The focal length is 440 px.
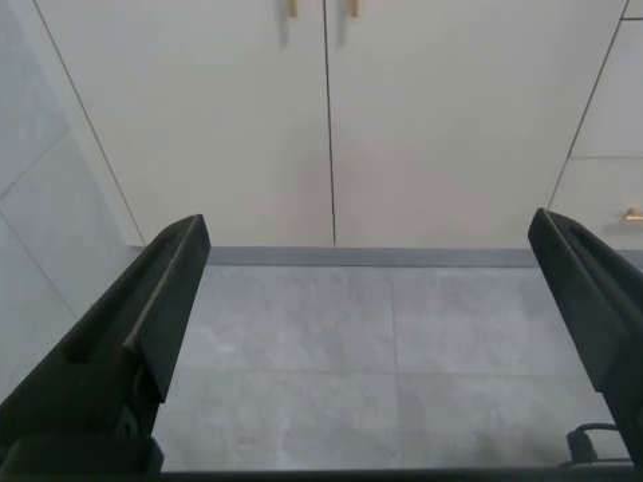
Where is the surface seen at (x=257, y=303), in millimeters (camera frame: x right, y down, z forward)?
(-136, 135, 946)

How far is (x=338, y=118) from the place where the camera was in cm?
69.7

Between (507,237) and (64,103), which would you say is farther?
(507,237)

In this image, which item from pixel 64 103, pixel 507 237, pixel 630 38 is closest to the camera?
pixel 630 38

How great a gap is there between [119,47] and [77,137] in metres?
0.195

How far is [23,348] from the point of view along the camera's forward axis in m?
0.637

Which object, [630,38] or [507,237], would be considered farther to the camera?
[507,237]

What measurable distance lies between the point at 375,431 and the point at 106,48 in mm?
734

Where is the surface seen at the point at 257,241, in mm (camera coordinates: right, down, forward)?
(-130, 1, 908)

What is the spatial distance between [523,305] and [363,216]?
0.402 metres

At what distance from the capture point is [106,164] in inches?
30.95

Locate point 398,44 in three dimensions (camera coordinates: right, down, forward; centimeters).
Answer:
(11.0, -27.8, 60.8)

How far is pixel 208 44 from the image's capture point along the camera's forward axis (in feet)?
2.052

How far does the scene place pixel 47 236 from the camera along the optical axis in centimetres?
68.9

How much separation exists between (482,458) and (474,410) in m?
0.081

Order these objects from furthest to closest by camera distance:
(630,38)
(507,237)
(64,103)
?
(507,237), (64,103), (630,38)

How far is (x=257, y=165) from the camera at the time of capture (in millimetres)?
770

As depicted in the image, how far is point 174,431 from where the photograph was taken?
74.4cm

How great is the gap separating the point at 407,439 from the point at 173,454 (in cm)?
39.2

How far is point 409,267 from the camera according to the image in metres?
0.997

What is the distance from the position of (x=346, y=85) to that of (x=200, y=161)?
11.46 inches

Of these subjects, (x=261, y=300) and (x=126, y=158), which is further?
(x=261, y=300)

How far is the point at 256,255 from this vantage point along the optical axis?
1.001 metres
